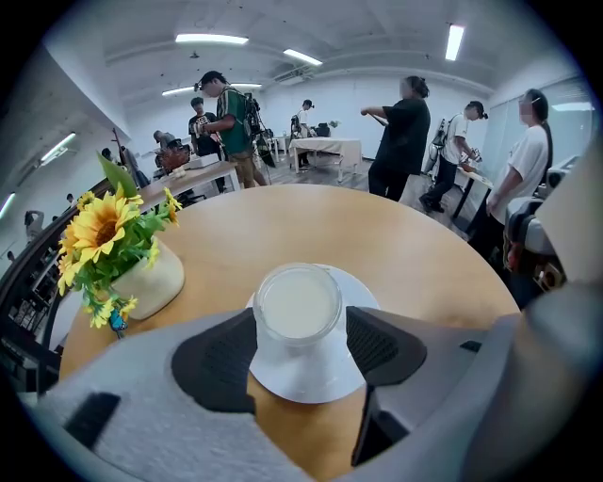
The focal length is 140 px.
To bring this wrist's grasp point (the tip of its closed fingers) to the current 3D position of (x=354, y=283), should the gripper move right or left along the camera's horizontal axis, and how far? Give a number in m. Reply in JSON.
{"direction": "right", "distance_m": 0.060}

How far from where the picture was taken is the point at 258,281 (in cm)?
19.5

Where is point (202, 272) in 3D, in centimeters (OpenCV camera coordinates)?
(-16.9, 5.8, 21.1)

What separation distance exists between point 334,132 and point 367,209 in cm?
538.0

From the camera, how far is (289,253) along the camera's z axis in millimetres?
235

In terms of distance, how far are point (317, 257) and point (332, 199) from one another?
22.0 centimetres

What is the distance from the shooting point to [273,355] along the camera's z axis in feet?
0.388

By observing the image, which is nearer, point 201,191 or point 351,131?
point 201,191

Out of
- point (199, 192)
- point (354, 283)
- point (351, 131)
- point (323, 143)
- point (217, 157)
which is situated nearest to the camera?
point (354, 283)

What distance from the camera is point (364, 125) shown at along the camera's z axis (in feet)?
11.654

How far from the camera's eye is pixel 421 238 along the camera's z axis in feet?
0.781

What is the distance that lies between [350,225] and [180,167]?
137.4 centimetres

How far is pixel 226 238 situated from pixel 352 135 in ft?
17.454

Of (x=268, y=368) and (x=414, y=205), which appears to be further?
(x=414, y=205)

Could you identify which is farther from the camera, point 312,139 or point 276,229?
point 312,139

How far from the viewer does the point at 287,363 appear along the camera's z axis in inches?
4.40

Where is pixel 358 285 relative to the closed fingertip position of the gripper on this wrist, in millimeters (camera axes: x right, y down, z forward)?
(64, 6, 58)

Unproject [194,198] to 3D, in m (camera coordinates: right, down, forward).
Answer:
(-2.075, -0.786, 2.329)

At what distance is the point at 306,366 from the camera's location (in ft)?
0.358

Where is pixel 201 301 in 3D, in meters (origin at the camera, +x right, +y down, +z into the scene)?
(-0.143, 0.090, 0.168)

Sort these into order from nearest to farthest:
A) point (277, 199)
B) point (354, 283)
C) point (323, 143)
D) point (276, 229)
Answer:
point (354, 283) < point (276, 229) < point (277, 199) < point (323, 143)

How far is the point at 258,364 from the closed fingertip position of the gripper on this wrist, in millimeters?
89

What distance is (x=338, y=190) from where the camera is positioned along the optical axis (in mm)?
429

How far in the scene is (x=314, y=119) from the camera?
4.216m

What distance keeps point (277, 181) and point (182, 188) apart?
2.328 metres

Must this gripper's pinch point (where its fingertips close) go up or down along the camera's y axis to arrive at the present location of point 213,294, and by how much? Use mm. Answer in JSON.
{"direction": "down", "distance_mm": 27}

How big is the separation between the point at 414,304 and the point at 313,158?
4808 mm
